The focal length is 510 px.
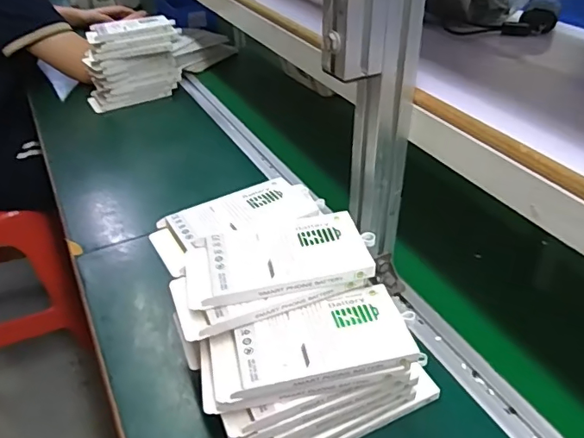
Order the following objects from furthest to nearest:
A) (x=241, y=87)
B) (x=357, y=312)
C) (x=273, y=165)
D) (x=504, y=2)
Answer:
(x=241, y=87)
(x=273, y=165)
(x=504, y=2)
(x=357, y=312)

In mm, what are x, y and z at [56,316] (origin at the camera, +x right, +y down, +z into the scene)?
(-609, 253, 1310)

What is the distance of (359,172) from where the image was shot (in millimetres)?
531

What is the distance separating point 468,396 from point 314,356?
0.185 metres

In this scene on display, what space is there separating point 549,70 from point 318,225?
0.342 metres

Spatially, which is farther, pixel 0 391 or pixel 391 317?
pixel 0 391

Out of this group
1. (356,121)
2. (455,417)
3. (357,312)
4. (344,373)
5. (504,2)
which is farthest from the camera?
(504,2)

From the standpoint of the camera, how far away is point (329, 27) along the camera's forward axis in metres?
0.427

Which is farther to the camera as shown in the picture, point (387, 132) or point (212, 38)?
point (212, 38)

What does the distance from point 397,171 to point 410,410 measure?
0.761 ft

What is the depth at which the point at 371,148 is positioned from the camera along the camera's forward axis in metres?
0.499

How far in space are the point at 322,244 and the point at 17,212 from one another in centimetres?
101.5

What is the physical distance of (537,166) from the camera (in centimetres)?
38.0

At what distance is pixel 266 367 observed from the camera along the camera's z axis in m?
0.370

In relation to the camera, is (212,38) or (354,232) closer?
(354,232)

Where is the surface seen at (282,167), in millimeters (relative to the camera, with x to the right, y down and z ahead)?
(-15, -82, 809)

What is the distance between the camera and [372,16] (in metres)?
0.414

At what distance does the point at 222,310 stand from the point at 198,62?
83.3cm

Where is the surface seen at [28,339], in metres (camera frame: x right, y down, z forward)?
(-0.688, 0.315, 1.324)

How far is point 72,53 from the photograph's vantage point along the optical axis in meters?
1.018

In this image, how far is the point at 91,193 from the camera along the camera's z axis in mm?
989

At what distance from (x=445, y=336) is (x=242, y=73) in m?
0.925

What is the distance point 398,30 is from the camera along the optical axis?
1.419 ft
